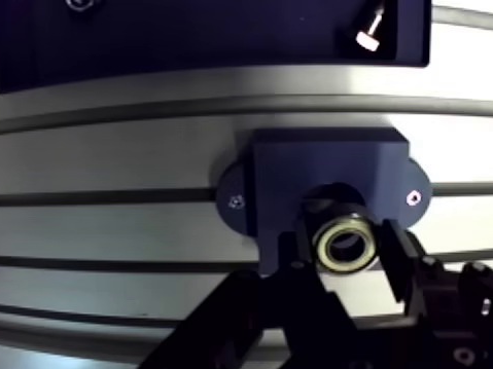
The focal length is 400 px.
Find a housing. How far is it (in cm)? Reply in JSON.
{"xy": [290, 175], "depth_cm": 18.7}
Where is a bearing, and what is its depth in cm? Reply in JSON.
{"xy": [345, 246], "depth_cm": 18.1}
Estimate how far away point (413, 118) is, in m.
0.20
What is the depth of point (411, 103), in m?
0.20
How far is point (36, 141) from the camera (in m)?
0.20
